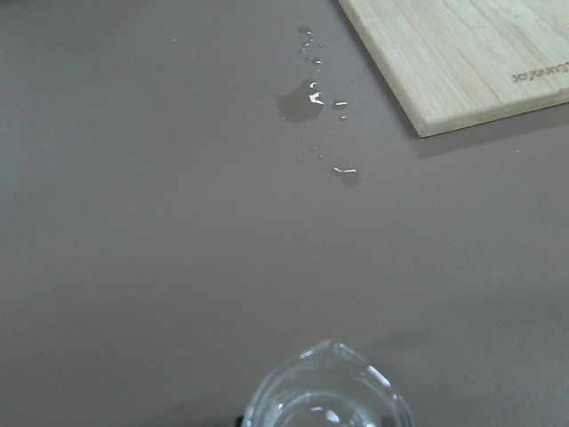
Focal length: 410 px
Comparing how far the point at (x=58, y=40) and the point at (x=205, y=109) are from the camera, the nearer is the point at (x=205, y=109).
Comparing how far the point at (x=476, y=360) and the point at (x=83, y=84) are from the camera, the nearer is the point at (x=476, y=360).
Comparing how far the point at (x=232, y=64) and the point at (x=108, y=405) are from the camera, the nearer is the point at (x=108, y=405).
